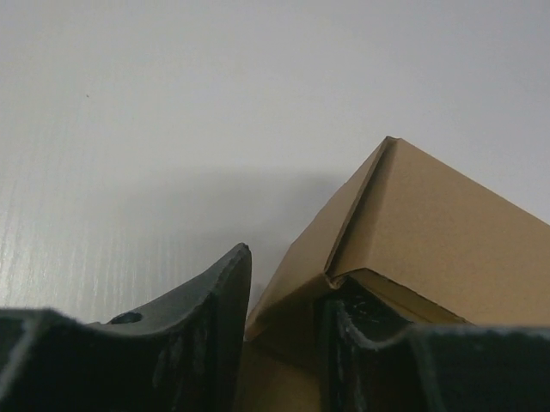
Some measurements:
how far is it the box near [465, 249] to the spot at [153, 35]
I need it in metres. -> Around 0.210 m, point to point.
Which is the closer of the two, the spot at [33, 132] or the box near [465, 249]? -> The box near [465, 249] sits closer.
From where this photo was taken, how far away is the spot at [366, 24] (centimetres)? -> Somewhere near 29.5 cm.
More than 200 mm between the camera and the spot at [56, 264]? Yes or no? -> no
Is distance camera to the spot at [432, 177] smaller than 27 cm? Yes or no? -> yes
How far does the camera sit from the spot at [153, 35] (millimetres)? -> It's 225 mm away.
